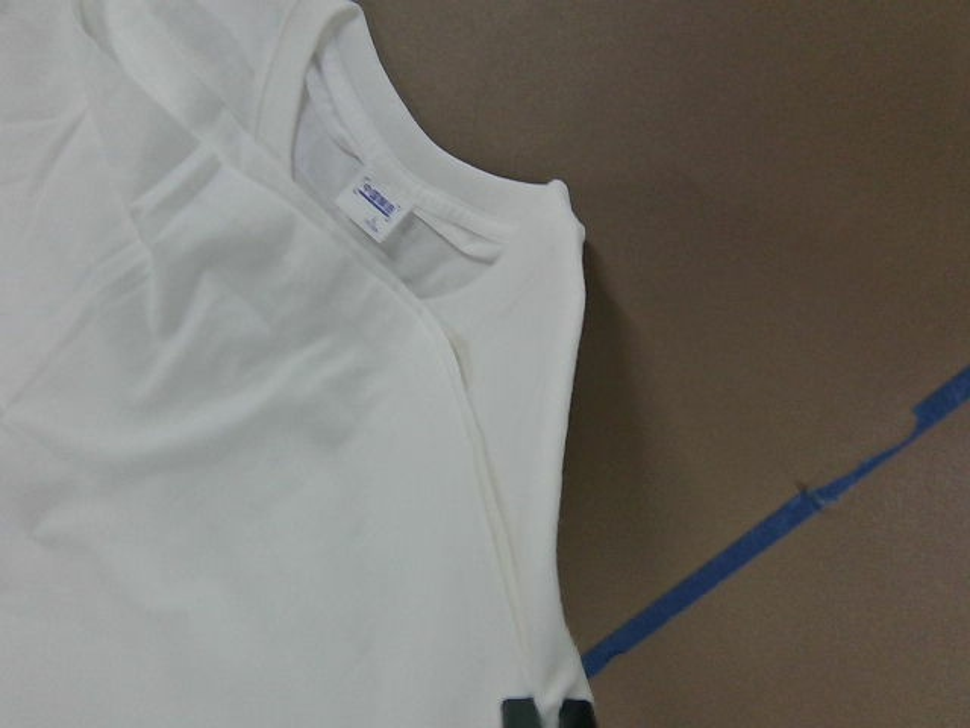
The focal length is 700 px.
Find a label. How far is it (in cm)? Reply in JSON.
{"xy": [369, 200], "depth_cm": 32.7}
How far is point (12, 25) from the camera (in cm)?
37.0
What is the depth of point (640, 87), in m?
0.298
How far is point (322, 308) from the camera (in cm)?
33.1
